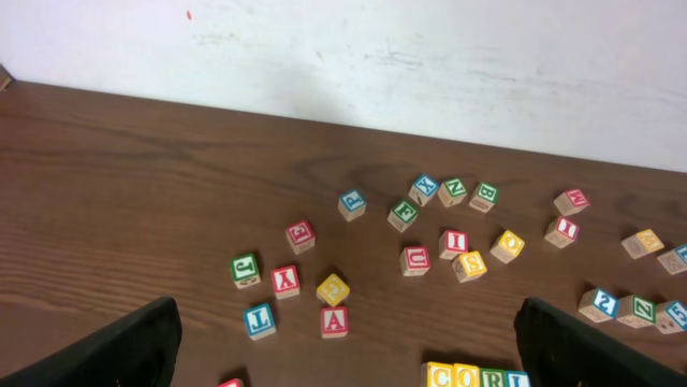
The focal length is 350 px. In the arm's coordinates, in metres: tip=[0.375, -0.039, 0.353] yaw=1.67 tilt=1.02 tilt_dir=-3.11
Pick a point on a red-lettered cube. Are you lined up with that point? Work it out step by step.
Red-lettered cube: at (298, 231)
Where the gripper would land if lowered vertically: below the picture
Error right in the picture ≈ -0.026 m
Error up in the picture ≈ 0.182 m
Picture right, in the arm's axes = (cos(yaw), sin(yaw)) = (cos(1.67), sin(1.67)) = (-0.099, 0.995)
Picture up, in the arm's axes = (-sin(yaw), cos(yaw)) = (-0.995, -0.099)
Move = error right * picture right + error up * picture up = -0.026 * (-0.099, 0.995) + 0.182 * (-0.995, -0.099) = (-0.179, -0.044) m
Goal = tip + move = (0.375, -0.039) + (-0.179, -0.044) = (0.196, -0.083) m
Distance to move = sqrt((-0.179)^2 + (-0.044)^2) = 0.184 m
Lined up (within 0.02 m)? 0.184 >= 0.02, so no
